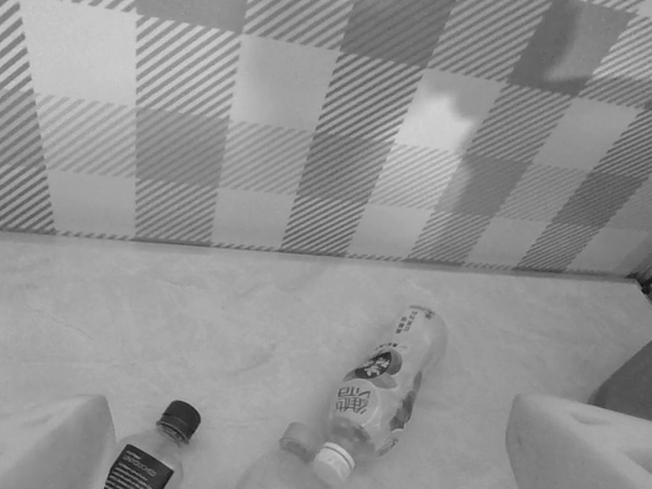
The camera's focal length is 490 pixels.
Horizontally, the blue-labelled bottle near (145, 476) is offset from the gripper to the left.
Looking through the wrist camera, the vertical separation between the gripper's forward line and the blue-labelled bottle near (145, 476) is 23.1 cm down.
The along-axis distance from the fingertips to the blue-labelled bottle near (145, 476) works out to 16.5 cm.
